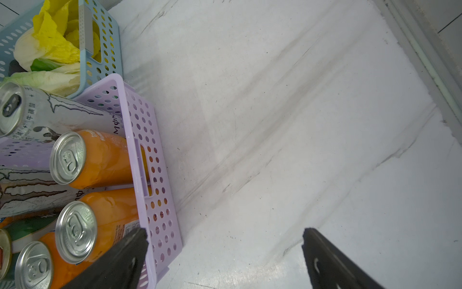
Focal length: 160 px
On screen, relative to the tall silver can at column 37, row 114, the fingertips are lower.
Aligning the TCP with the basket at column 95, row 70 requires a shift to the left.
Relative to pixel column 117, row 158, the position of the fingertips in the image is lower.
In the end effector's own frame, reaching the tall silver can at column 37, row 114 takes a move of 20 centimeters left, 4 centimeters up and 10 centimeters forward.
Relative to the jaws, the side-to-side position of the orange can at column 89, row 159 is 15 centimeters left.
